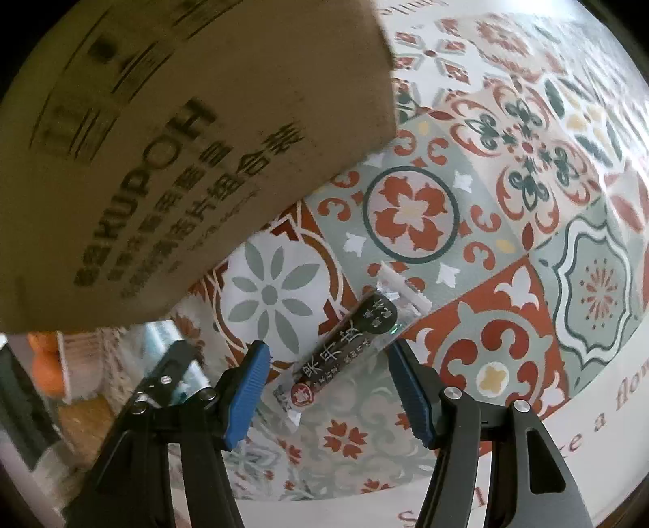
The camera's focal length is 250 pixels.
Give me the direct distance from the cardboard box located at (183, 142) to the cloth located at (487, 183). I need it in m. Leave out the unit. 0.140
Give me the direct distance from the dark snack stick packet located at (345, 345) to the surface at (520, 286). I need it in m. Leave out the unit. 0.097
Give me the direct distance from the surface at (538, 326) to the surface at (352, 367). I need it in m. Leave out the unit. 0.105
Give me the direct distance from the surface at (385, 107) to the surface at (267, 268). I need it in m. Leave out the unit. 0.109
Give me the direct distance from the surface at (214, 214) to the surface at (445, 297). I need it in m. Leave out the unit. 0.118
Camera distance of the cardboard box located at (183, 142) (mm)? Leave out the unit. 59
